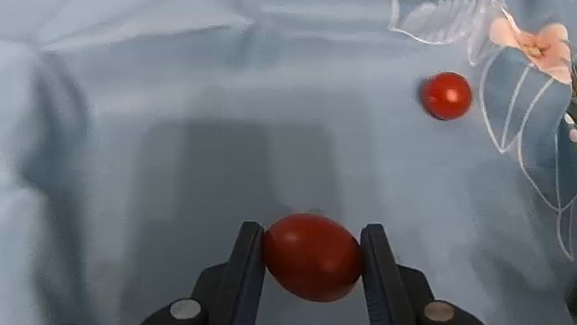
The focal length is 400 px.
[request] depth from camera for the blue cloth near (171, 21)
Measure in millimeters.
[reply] 175 mm.
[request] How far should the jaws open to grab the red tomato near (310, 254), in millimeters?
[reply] About 30 mm across.
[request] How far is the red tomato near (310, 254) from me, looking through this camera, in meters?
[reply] That's 0.11 m.
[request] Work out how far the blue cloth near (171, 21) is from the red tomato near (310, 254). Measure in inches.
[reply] About 5 in apart.
